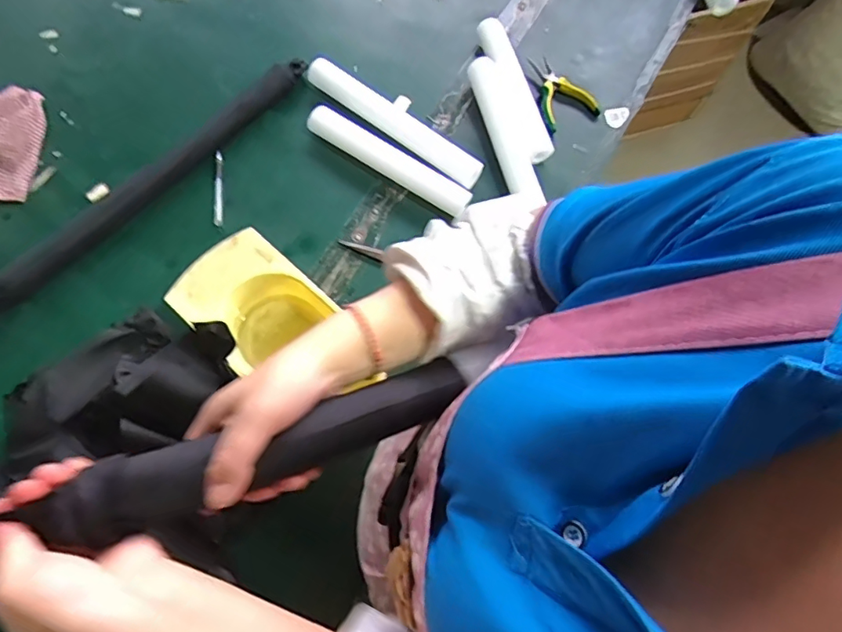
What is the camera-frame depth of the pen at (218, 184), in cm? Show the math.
Edges: (218, 150), (218, 227)
Real size parallel to the image plane ~ 12.2 cm
Size in pixels = 227 - 150 = 77 px
Focal length ~ 510 px
Depth = focal length * real size / size in pixels = 510 * 12.2 / 77 = 80.8 cm
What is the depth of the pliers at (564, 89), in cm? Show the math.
Edges: (528, 59), (555, 132)
Real size parallel to the image plane ~ 13.3 cm
Size in pixels = sqrt((555 - 528)**2 + (132 - 59)**2) = 78 px
Depth = focal length * real size / size in pixels = 510 * 13.3 / 78 = 87.0 cm
